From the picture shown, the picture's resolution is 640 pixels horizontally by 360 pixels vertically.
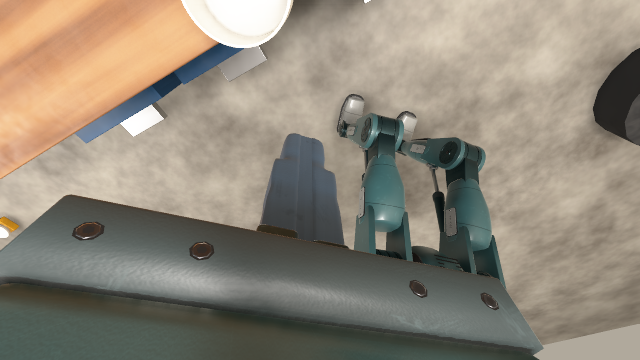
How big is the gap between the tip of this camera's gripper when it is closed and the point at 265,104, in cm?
114.7

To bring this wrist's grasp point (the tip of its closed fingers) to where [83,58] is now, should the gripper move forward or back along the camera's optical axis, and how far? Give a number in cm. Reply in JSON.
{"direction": "forward", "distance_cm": 17.3}

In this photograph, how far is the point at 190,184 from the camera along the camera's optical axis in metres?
1.463

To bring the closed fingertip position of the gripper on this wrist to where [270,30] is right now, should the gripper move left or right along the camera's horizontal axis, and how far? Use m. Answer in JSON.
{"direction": "left", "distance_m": 0.045}

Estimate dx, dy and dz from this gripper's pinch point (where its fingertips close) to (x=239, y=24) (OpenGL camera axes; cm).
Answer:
(-7.9, 15.7, -15.5)

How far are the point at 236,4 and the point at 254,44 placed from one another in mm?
68

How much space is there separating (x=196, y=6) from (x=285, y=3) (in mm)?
90

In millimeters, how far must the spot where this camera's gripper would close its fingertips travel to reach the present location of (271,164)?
1279

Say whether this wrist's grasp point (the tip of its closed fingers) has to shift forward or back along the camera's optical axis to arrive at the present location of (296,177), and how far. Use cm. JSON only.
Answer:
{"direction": "back", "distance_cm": 4.1}

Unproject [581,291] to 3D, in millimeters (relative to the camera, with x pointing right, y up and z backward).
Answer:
(2032, -866, -2147)

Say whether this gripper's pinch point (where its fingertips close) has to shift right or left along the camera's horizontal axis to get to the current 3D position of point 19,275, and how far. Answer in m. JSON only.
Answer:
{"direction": "left", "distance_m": 0.037}

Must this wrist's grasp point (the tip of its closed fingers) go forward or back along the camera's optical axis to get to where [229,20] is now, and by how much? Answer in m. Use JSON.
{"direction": "forward", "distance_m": 0.152}

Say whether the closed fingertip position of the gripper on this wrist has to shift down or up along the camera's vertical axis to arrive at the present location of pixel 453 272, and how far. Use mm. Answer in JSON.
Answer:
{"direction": "down", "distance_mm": 41}

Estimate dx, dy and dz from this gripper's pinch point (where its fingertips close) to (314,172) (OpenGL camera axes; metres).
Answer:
(0.008, -0.012, 0.034)

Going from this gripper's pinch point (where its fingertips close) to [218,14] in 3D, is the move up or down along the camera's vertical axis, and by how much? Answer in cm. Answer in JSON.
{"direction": "up", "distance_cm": 16.5}

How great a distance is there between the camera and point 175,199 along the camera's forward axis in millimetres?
1517

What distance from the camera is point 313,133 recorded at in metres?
1.315

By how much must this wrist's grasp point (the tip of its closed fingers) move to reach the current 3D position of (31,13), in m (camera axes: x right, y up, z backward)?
(-0.300, 0.164, -0.146)

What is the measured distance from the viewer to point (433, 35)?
1.089 m
